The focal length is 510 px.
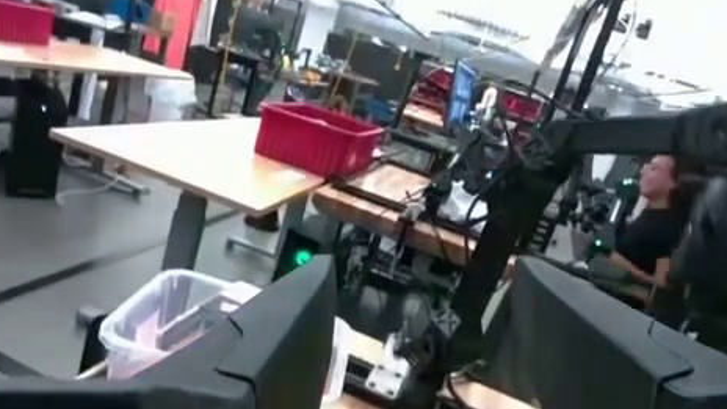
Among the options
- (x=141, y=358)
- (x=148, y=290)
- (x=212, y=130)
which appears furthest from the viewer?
(x=212, y=130)

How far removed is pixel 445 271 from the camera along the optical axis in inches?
122.07

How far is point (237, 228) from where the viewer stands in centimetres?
367.3

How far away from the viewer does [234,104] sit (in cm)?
508.5

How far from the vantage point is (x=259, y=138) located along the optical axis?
2192 millimetres

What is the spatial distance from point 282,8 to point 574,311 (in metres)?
5.39

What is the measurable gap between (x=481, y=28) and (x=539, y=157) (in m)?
4.61

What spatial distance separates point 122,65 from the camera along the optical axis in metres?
3.40

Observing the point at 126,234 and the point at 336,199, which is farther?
the point at 126,234

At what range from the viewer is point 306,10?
16.702ft

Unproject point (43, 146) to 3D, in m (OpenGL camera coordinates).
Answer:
(-1.970, 0.358, -3.173)

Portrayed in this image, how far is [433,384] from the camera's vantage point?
30.10 inches

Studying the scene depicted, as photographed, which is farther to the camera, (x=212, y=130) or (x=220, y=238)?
(x=220, y=238)

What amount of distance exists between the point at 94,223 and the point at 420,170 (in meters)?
1.98

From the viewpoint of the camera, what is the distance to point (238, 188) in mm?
1648

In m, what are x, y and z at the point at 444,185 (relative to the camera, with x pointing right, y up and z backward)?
(0.304, 0.071, -1.900)

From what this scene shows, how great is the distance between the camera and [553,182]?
2.104 ft

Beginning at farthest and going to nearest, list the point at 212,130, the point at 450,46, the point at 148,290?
the point at 450,46, the point at 212,130, the point at 148,290

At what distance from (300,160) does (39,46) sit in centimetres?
197.3

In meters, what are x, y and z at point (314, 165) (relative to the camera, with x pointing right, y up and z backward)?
(-0.204, 0.164, -2.132)

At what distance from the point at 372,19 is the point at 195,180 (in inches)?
154.92

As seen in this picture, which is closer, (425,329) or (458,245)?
(425,329)

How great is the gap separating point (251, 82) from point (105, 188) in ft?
6.21
